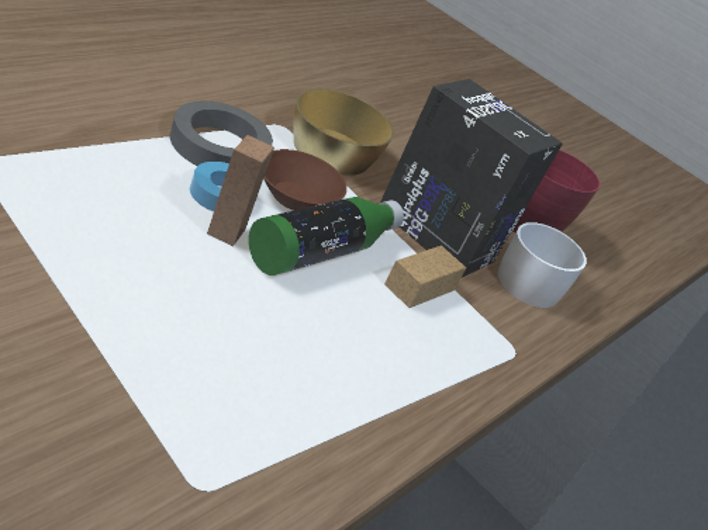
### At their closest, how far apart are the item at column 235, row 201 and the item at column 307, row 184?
4.7 cm

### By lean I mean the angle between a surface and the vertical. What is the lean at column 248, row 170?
0°

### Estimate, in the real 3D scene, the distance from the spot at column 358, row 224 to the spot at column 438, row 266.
9.1 cm

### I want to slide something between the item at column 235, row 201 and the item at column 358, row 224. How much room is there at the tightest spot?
0.9 cm

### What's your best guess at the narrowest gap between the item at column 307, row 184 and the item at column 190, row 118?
0.6 cm

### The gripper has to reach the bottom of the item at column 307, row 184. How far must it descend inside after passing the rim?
2.7 cm

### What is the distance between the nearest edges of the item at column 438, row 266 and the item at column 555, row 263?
6.8 cm

